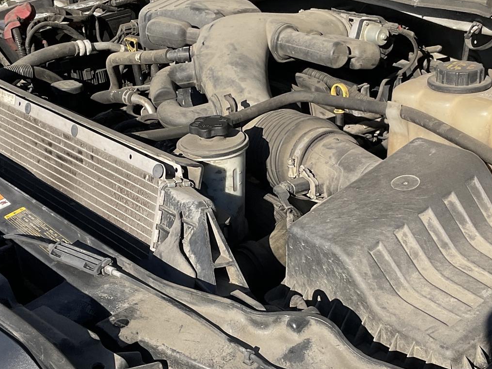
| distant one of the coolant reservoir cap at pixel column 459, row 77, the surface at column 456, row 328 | The coolant reservoir cap at pixel column 459, row 77 |
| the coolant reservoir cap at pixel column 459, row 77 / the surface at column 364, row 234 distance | 28.2 cm |
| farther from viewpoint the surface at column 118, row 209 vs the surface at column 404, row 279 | The surface at column 118, row 209 |
